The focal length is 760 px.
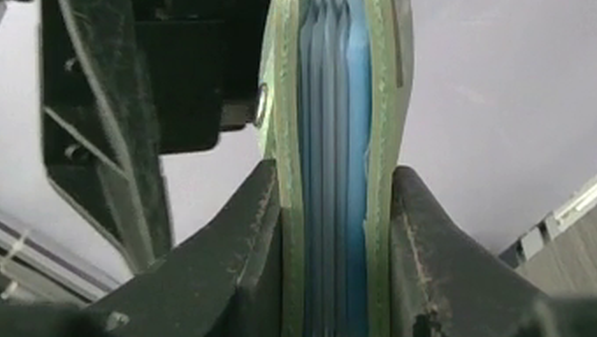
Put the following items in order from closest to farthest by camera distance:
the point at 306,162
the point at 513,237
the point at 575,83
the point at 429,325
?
the point at 429,325
the point at 306,162
the point at 575,83
the point at 513,237

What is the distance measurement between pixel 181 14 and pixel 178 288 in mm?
166

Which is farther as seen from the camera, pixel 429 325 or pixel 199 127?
pixel 199 127

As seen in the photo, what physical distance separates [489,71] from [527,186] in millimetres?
134

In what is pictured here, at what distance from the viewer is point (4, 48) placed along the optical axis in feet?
2.211

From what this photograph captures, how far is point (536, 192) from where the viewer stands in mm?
729

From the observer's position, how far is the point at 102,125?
23.0 centimetres

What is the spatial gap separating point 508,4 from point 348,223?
556 millimetres

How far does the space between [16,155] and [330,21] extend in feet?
2.223

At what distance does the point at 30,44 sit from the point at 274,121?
1.972 ft

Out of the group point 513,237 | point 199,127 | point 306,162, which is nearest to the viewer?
point 306,162

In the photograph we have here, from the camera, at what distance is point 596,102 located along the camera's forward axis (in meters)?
0.670

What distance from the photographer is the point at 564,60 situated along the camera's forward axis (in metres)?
0.649

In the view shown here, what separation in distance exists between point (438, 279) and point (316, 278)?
0.033 metres

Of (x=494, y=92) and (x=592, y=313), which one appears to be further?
(x=494, y=92)

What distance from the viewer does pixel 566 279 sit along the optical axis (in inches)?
23.42

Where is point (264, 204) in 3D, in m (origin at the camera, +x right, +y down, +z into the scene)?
(-0.005, 0.005, 0.119)

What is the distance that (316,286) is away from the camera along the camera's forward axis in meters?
0.118

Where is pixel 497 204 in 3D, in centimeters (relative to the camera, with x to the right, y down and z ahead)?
(19.6, 3.5, 74.0)

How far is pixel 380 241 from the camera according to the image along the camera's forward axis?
116mm

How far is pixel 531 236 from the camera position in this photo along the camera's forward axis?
27.31 inches

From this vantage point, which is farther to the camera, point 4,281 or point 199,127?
point 4,281

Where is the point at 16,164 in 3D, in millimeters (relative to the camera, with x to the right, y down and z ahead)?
(-266, -6, 744)
